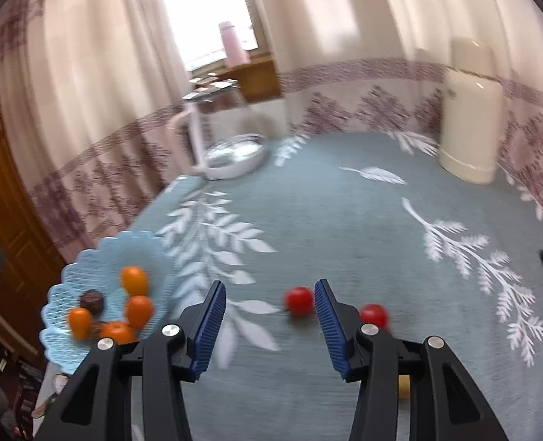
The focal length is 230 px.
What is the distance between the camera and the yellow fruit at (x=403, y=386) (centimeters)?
about 11 centimeters
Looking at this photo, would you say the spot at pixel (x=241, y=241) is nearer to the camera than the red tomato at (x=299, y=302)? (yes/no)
no
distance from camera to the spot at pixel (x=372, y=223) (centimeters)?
about 27 centimeters
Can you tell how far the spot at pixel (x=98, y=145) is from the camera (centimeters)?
about 64 centimeters
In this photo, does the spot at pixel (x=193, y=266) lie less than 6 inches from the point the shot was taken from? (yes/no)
no
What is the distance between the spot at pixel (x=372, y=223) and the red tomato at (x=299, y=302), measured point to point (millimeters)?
about 141 millimeters
